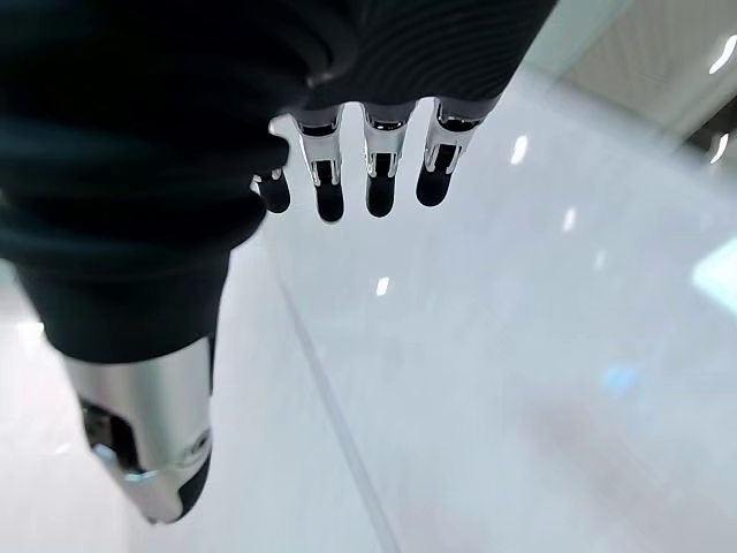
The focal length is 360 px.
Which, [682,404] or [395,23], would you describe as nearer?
[395,23]

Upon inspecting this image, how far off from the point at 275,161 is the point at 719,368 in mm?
490

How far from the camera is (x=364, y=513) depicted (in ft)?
1.883

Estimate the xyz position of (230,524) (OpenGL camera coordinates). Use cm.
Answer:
(-18.9, -36.7, -58.0)

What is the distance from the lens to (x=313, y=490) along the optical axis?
590mm

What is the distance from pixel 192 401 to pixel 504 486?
0.515 meters

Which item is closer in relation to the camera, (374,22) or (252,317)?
(374,22)

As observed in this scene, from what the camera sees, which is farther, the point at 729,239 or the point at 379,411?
the point at 379,411

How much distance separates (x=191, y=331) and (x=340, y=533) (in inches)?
24.13

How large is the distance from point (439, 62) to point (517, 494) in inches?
20.50

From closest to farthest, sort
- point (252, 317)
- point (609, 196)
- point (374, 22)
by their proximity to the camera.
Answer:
point (374, 22) → point (609, 196) → point (252, 317)

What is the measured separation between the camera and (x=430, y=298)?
0.612 meters

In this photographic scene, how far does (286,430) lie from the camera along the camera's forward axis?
25.13 inches

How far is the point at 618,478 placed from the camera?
0.395 m

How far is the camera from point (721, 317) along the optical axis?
36.8 centimetres

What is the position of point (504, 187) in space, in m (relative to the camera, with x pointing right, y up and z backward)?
(0.251, 0.173, -0.589)

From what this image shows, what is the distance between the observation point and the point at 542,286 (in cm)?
50.5

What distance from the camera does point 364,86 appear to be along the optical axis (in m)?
0.097

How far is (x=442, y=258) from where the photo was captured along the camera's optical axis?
2.030ft

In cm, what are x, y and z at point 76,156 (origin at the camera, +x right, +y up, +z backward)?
(-3.2, 1.6, -4.3)

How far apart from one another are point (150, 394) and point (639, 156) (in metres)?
0.653

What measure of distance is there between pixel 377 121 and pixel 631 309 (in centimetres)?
43.6

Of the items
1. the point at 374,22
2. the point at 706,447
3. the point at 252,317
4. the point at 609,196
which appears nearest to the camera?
the point at 374,22
